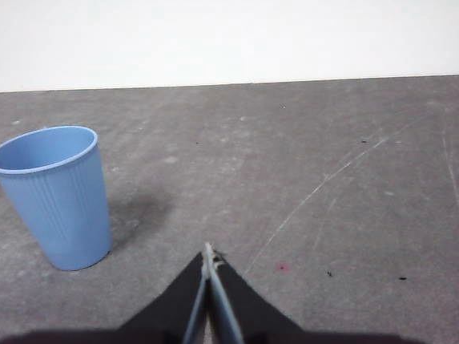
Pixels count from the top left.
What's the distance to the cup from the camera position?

I'd say 266 millimetres.

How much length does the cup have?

Around 124 millimetres long.

